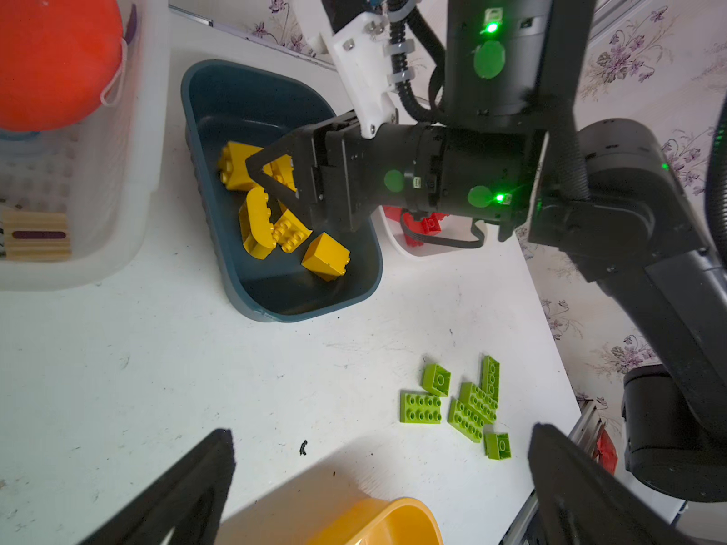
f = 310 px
Aligning the TCP with the square green lego near (419,407) requires a shift to the right.
In the gripper's frame, the ribbed black hose near (719,224) sits relative to its pointing line, up or down, at 3.7 cm up.
The left-right offset of the ribbed black hose near (719,224) with respect to the end effector is 16.9 cm right.
The approach-axis offset between the TCP and the ribbed black hose near (719,224) is 8.5 cm.
